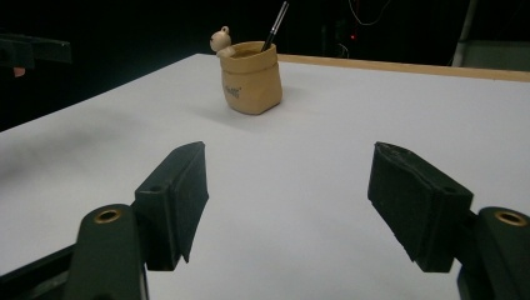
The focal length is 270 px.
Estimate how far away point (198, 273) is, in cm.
18.2
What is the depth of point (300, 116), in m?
0.335
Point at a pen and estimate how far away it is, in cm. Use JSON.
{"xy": [269, 40], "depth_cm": 34.4}
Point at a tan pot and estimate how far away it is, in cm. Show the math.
Location: (250, 70)
Endpoints: (223, 82), (279, 74)
Apparent size = √((279 - 223)² + (82 - 74)²) = 57 px
True size ≈ 7.3 cm
Distance from the camera = focal length × true size / apparent size = 270 × 7.3 / 57 = 34.6 cm
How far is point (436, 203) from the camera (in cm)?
6.7
